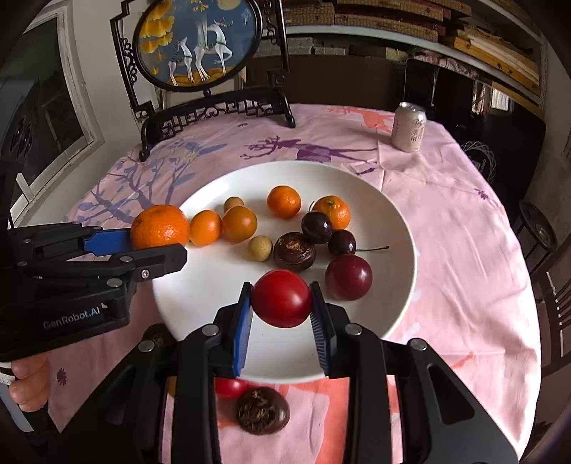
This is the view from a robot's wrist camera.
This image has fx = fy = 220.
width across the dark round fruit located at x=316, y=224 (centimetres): 2.7
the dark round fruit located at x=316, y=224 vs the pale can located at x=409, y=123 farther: pale can
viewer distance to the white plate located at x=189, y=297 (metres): 0.186
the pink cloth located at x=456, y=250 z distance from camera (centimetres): 19.9
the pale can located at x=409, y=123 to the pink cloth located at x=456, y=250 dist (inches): 9.9
